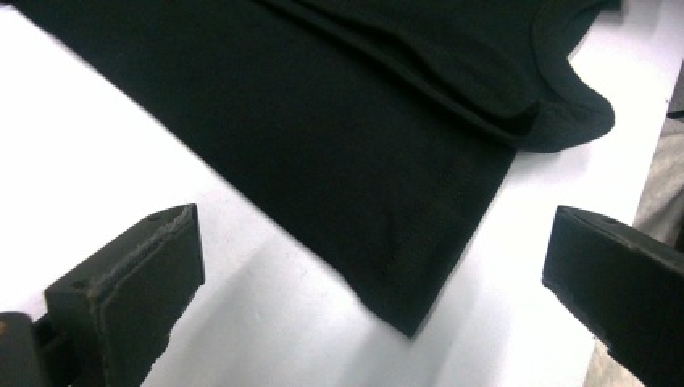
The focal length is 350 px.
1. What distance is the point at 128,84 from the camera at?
140 millimeters.
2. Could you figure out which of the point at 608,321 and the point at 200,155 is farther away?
The point at 200,155.
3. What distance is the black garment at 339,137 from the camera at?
142 millimeters.
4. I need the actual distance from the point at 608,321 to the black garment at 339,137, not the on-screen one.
103 millimeters.
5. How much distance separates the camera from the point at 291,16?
168 millimeters.
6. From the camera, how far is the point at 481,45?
174 millimeters.
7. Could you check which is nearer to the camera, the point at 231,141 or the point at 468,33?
The point at 231,141.
